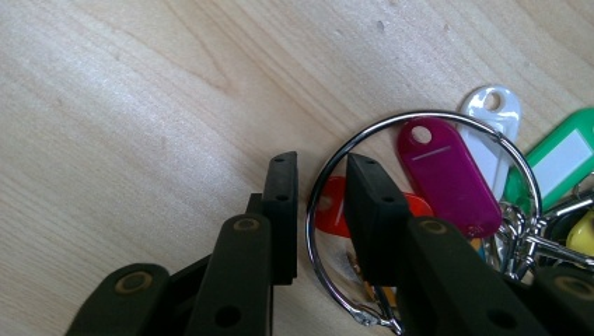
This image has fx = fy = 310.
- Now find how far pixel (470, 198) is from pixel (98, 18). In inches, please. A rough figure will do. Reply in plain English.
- Looks like 5 inches.
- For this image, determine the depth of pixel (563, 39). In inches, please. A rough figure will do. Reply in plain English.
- 4 inches from the camera.
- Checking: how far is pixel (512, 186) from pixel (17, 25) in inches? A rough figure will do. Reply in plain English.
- Looks like 7 inches.
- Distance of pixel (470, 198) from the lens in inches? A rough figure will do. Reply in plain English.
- It's about 4 inches away.
